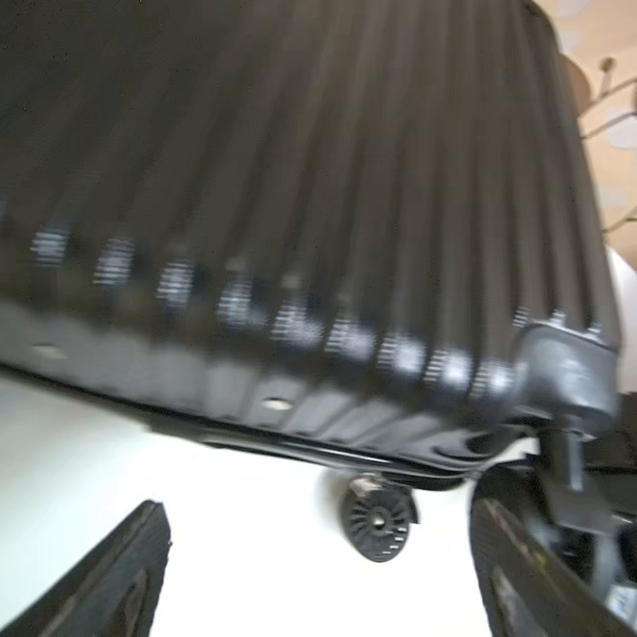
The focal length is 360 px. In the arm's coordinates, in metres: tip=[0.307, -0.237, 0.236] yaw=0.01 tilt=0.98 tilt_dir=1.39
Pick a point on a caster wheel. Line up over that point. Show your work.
Caster wheel: pixel (380, 511)
Going straight down, the gripper lands at: (244, 518)
Error right in the image: about 0.103 m
Error up in the image: about 0.003 m
Image right, in the arm's axes = (cos(yaw), sin(yaw)) = (cos(0.01), sin(0.01)) = (1.000, 0.010)
Image up, in the arm's axes = (-sin(yaw), cos(yaw)) = (-0.010, 1.000)
Move = error right * image right + error up * image up = 0.103 * (1.000, 0.010) + 0.003 * (-0.010, 1.000) = (0.103, 0.004) m
Goal = tip + move = (0.307, -0.237) + (0.103, 0.004) = (0.410, -0.233) m
Distance to move = sqrt(0.103^2 + 0.004^2) = 0.103 m
Already lined up (within 0.02 m)? 0.103 >= 0.02, so no
